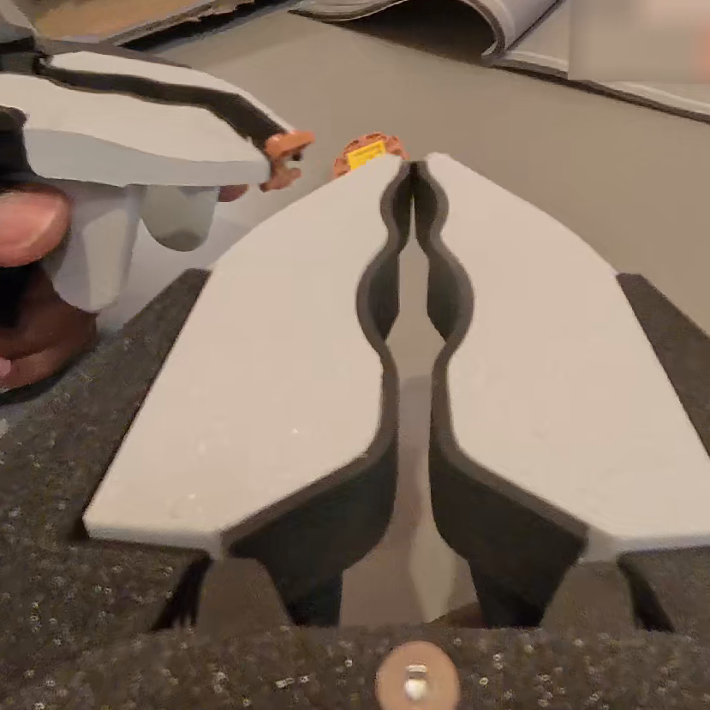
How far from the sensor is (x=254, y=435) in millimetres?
77

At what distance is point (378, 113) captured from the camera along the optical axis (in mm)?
300

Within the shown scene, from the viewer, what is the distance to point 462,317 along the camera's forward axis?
90 mm

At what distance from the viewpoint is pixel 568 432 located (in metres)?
0.075

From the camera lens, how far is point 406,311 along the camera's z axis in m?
0.237

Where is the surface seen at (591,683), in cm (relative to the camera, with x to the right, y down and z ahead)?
(1.8, 2.3, 5.5)

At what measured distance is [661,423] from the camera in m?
0.075

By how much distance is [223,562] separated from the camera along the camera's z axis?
0.222ft

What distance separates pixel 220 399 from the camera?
0.265 feet

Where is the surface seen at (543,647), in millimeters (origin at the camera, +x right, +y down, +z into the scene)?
(15, 21, 57)

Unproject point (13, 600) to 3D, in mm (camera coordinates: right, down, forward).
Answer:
(-28, 19, 66)

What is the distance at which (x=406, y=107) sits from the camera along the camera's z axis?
0.297 metres
